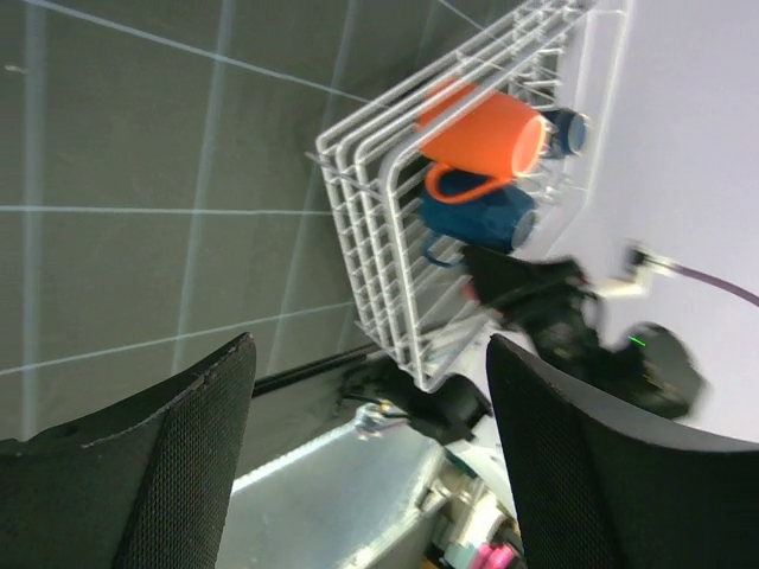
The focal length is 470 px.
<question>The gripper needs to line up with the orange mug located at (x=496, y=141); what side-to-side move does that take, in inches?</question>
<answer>4.3 inches to the right</answer>
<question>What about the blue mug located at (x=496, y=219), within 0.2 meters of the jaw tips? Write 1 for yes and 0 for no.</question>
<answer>0</answer>
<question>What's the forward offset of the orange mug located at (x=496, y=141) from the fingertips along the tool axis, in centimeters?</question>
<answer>28.0 centimeters</answer>
